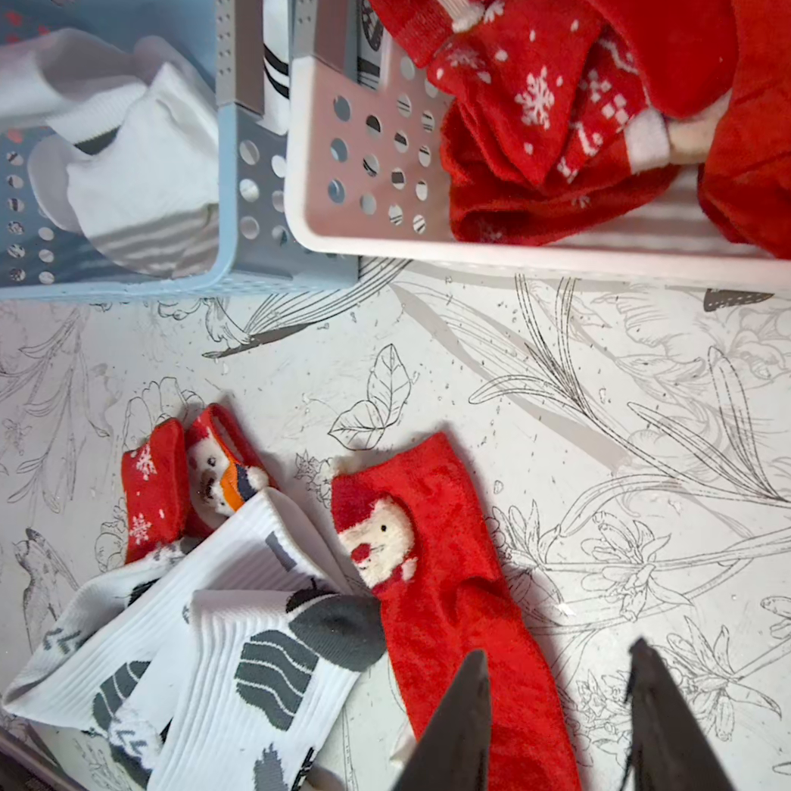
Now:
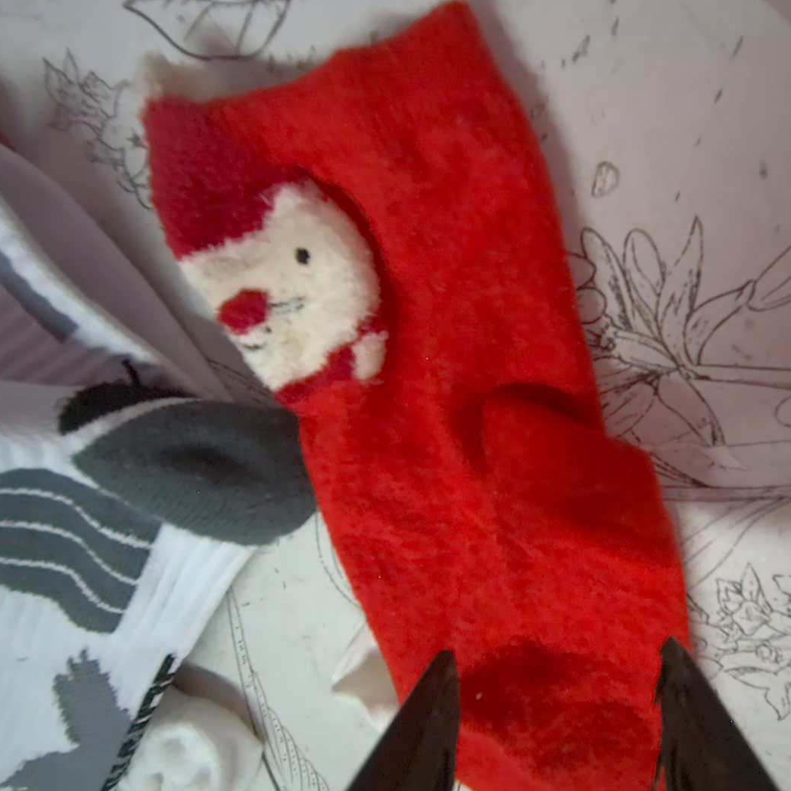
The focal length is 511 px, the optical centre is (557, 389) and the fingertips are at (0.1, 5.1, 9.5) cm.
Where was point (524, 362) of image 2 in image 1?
[471, 567]
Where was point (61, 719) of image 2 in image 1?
out of view
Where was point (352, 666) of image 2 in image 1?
[400, 745]
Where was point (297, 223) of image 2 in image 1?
[382, 514]
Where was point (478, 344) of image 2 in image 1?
[451, 560]
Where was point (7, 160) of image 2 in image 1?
[280, 496]
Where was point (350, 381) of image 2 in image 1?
[400, 581]
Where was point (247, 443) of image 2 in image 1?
[358, 614]
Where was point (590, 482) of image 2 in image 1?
[502, 624]
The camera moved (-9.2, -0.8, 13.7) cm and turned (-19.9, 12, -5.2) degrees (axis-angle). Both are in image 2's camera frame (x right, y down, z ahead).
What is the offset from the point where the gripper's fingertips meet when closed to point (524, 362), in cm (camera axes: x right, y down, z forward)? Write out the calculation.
Same point in image 1: (471, 567)
Lens distortion: small
Without the rotation = (471, 567) rotated by (19.9, -12, 5.2) degrees = (354, 374)
Shift in x = 354 − 524 = -170 px
Pixels from centre = 354 − 557 = -203 px
Depth = (focal length × move right − pixels from centre × move ahead) / shift = (511 × (-9.2) − (-203) × 13.7) / (-170) = (-4701.2 − (-2781.1)) / (-170) = -1920.1 / (-170) = 11.3 cm
Right of the camera = (x − centre x) × depth / focal length = (524 − 557) × 11.3 / 511 = -0.7 cm
Down from the camera = (y − centre y) × depth / focal length = (362 − 389) × 11.3 / 511 = -0.6 cm
Offset = (right, down, depth) − fingertips = (-0.7, -0.6, 11.3) − (0.1, 5.1, 9.5) = (-0.8, -5.7, 1.8) cm
Would closing now pinch that exact spot? no
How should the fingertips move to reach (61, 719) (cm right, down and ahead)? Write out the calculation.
Same point in image 1: out of view, so can't triangulate
Estimated depth ≈ 16.1 cm
Right of the camera ≈ -15.7 cm
Down from the camera ≈ 9.7 cm
Offset = (right, down, depth) − fingertips = (-15.7, 9.7, 16.1) − (0.1, 5.1, 9.5) = (-15.8, 4.6, 6.6) cm
Would closing now pinch that exact spot? no
